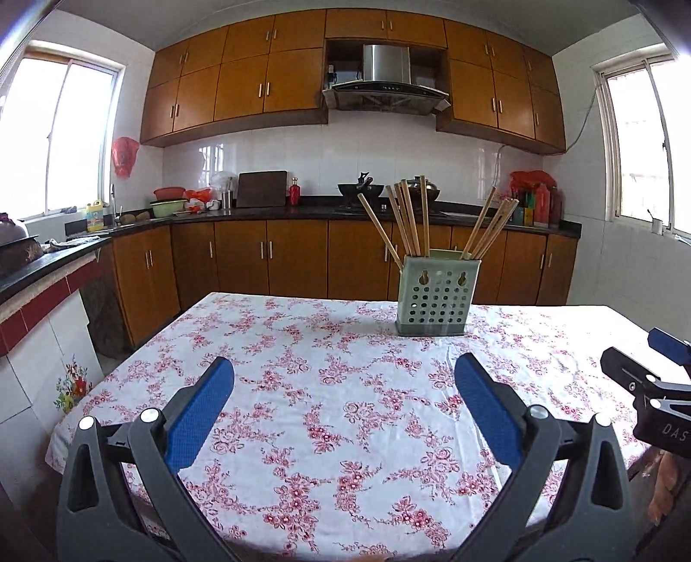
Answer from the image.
**Question:** which one is more distant the point at (435, 105) or the point at (441, 329)
**Answer:** the point at (435, 105)

**Question:** Checking: how far is the point at (228, 410) from my camera right now? (Unit: centimeters)
**Answer:** I'd say 25 cm.

**Question:** Which is closer to where the photo was taken from, the point at (197, 186) or the point at (536, 192)?
**Answer:** The point at (536, 192), it seems.

**Question:** How far does the point at (188, 445) lie from the point of view of this shot? (Unit: centimeters)
**Answer:** Its depth is about 7 cm.

**Question:** Please tell me the depth of the point at (375, 101) as seen from the camera. (Unit: centimeters)
**Answer:** Roughly 155 cm from the viewpoint.

